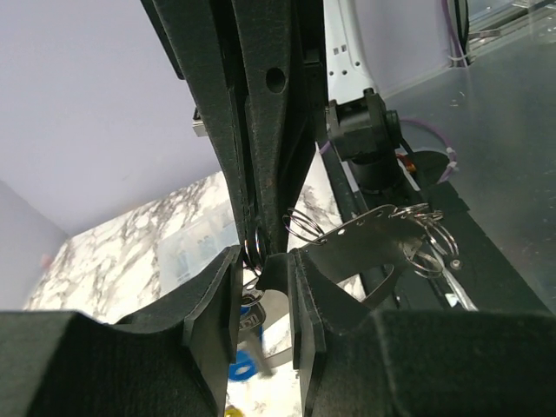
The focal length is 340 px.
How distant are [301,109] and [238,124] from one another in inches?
1.41

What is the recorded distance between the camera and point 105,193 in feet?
2.79

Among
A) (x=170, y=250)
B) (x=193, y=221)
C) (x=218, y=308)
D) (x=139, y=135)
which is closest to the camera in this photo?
(x=218, y=308)

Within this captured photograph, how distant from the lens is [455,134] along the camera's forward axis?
53.8 centimetres

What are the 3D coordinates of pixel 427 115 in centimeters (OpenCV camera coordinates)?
(26.2, -17.3, 60.5)

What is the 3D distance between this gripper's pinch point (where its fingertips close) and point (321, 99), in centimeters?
8.4

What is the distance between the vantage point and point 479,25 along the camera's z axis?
0.77 metres

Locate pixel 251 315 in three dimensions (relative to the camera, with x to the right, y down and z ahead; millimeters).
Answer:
(-14, 48, 160)

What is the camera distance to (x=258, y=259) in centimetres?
15.1

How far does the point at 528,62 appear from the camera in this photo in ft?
1.94

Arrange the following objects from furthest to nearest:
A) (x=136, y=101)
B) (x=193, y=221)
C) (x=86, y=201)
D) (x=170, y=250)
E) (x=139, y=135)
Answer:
(x=86, y=201) > (x=139, y=135) > (x=136, y=101) > (x=193, y=221) > (x=170, y=250)

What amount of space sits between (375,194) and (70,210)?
78.0 centimetres

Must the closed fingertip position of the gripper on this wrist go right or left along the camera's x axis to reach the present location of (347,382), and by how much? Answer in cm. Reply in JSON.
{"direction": "right", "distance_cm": 1.6}

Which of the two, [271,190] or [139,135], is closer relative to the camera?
[271,190]

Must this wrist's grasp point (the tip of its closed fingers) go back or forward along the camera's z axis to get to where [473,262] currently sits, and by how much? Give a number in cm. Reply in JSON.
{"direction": "forward", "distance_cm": 22.3}

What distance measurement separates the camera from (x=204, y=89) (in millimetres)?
137

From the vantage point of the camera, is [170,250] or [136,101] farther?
[136,101]

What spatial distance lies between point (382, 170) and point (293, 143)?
344mm

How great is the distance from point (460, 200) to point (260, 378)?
332mm

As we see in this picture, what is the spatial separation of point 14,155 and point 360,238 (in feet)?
2.96

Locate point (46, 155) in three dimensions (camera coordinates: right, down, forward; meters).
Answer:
(-0.540, -0.133, 0.775)

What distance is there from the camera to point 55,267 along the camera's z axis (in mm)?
808

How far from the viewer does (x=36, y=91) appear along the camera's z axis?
689 mm

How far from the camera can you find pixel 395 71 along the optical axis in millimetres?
705

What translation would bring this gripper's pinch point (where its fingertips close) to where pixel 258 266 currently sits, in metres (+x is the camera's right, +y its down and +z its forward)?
(-0.003, 0.005, 0.003)

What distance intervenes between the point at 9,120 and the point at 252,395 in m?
0.76

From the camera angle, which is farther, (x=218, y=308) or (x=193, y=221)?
(x=193, y=221)
